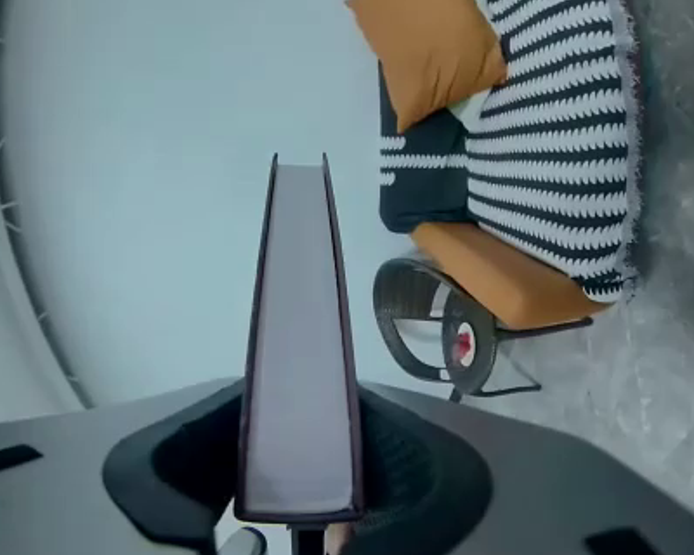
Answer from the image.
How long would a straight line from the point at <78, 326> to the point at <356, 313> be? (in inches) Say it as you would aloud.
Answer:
Sixty-nine inches.
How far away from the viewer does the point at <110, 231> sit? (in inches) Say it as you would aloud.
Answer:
Thirty-eight inches.
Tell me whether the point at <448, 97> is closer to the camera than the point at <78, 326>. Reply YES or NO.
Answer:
YES.
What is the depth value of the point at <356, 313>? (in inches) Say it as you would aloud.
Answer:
Fifty-one inches.
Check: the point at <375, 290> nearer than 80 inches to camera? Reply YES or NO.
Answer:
YES.
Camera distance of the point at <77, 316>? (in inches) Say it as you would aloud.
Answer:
Forty-five inches.
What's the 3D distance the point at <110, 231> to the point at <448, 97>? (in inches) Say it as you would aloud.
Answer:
Sixty-one inches.
